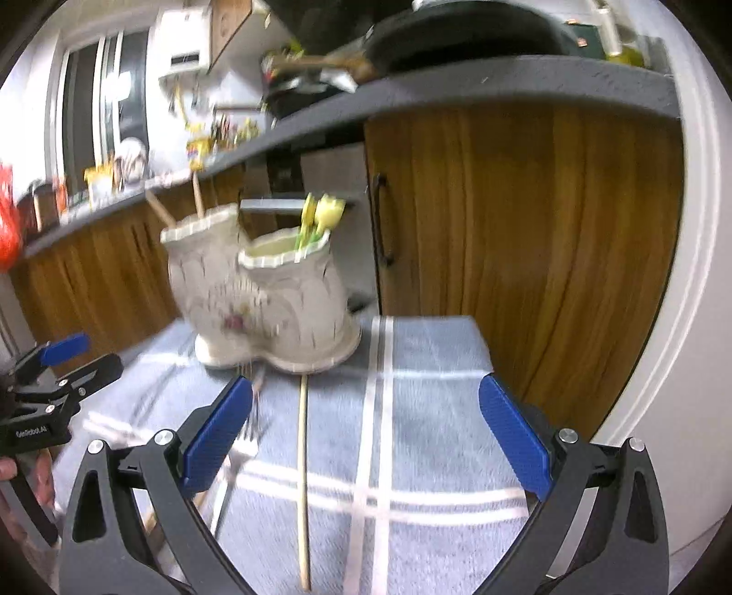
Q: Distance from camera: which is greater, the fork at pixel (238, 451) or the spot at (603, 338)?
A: Farther: the spot at (603, 338)
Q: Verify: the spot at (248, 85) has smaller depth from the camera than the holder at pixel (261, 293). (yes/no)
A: No
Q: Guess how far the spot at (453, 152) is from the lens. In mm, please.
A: I'd say 298 mm.
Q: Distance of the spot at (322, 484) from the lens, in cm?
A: Somewhere near 15.7 cm.
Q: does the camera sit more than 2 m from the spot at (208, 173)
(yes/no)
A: No
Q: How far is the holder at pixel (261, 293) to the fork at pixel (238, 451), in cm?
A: That's roughly 12.7 cm.
